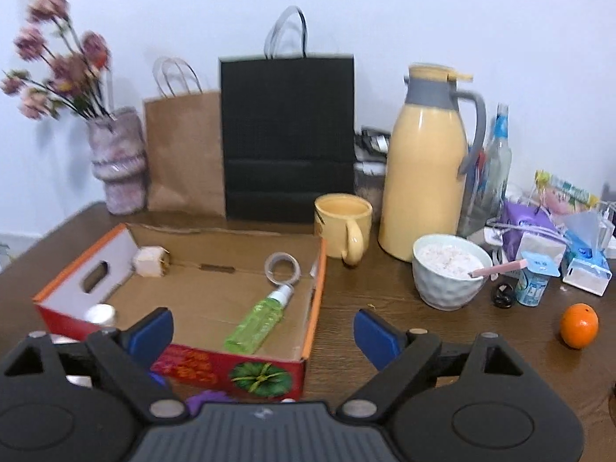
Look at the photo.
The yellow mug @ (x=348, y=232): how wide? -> Something like 9.0 centimeters.
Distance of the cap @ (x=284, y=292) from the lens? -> It's about 41.9 centimeters away.
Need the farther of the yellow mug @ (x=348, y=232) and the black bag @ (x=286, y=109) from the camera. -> The black bag, it's more distant.
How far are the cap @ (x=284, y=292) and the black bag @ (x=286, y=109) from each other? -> Estimated: 33.3 centimeters.
